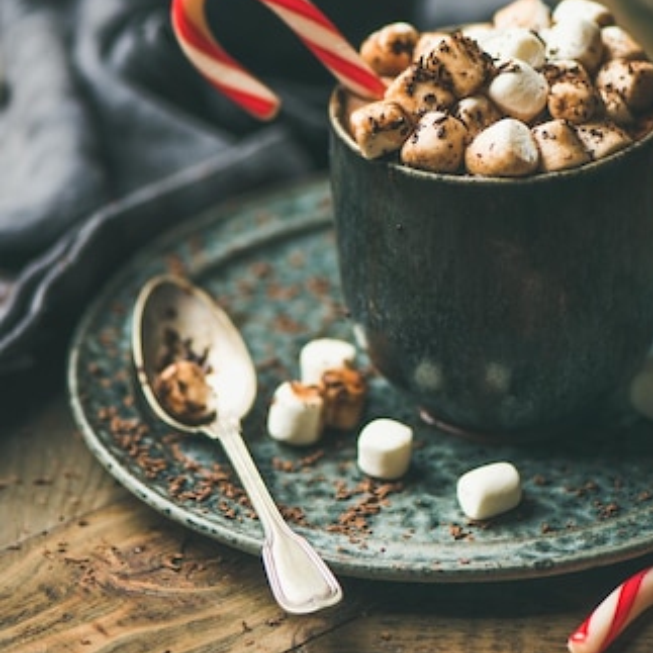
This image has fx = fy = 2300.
Which is nearer in depth, the dark ceramic mug seen at column 528, row 267 or the point at column 132, row 57?
A) the point at column 132, row 57
B) the dark ceramic mug seen at column 528, row 267
=> B
How far into the scene is the marshmallow seen at column 502, row 150, counting from the camera?
A) 0.570 metres
B) 0.199 metres
C) 0.337 metres
D) 0.117 metres
=> A
depth from camera for the silver spoon
A) 1.380 metres
B) 0.634 metres
=> B
More than 1 metre between the camera and the mini marshmallow pile seen at column 510, row 91?
A) Yes
B) No
=> B
If you measured straight from the dark ceramic mug seen at column 528, row 267 to the mini marshmallow pile seen at column 510, row 91 with a ruler, what would you get?
A) 0.045 metres
B) 0.021 metres
=> A
Compute the depth of the point at column 344, row 389 in camera coordinates.
A) 0.629 metres
B) 1.135 metres
C) 0.349 metres
D) 2.047 metres
=> A
nearer the camera? the point at column 132, row 158 or the point at column 152, row 381
A) the point at column 152, row 381
B) the point at column 132, row 158
=> A
Compute the norm of the vector from the marshmallow seen at column 502, row 150 to the silver spoon seen at column 217, row 409.
A) 0.120 metres
B) 0.081 metres
=> A
